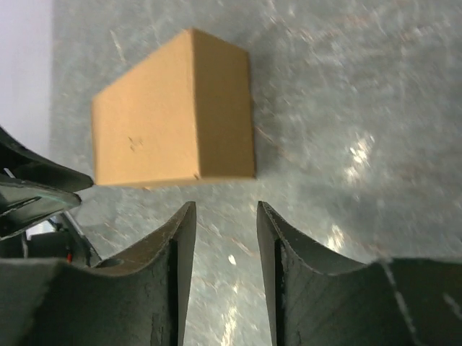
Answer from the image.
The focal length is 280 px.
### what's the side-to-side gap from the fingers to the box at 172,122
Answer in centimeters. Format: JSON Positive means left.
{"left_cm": 3.4}

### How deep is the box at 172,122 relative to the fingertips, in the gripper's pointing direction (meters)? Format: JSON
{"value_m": 0.061}

